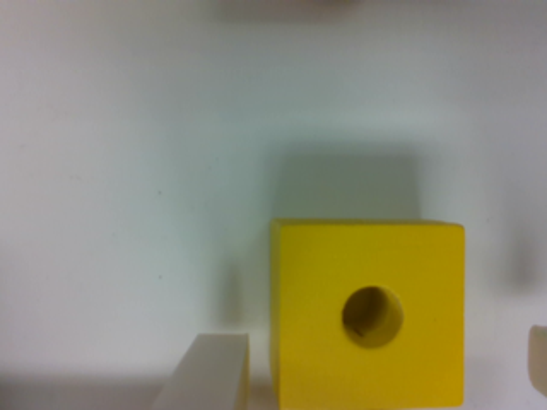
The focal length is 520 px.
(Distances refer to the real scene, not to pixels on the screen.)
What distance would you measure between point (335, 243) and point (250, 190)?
0.130 feet

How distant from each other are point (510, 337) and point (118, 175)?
13.8 centimetres

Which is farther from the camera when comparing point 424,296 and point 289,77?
point 289,77

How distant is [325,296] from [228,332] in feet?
0.141

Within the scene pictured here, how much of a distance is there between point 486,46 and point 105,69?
0.122 meters

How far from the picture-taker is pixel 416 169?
0.171m

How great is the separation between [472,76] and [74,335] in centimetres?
15.1

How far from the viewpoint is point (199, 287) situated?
6.52 inches

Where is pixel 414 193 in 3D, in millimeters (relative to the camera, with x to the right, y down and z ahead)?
(46, -3, 172)

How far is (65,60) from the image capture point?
0.161 m

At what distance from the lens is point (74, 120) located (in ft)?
0.529

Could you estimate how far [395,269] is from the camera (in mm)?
141

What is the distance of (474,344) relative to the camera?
17.4 centimetres

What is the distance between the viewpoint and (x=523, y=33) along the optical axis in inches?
6.84

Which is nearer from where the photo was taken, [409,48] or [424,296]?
[424,296]

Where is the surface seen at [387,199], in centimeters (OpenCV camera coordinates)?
(3.7, -0.2, 17.1)

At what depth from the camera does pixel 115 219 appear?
16.3 cm

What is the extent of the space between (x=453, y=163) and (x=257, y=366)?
92 millimetres

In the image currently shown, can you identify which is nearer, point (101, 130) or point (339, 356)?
point (339, 356)

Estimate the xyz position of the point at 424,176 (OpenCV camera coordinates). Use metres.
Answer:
(0.049, -0.009, 0.172)

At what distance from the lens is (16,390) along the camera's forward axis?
0.161m
